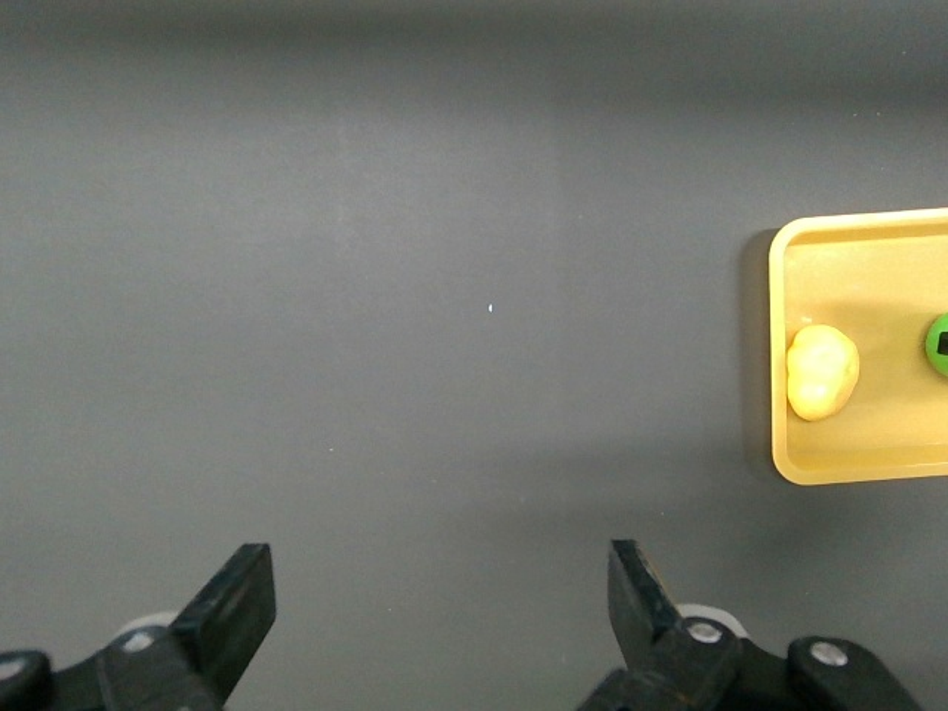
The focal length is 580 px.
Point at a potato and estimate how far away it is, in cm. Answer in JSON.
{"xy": [824, 372], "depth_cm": 53.4}
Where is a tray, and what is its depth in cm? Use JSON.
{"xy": [784, 443], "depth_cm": 57.0}
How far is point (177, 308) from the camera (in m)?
0.578
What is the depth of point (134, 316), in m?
0.578
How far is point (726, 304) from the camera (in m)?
0.582
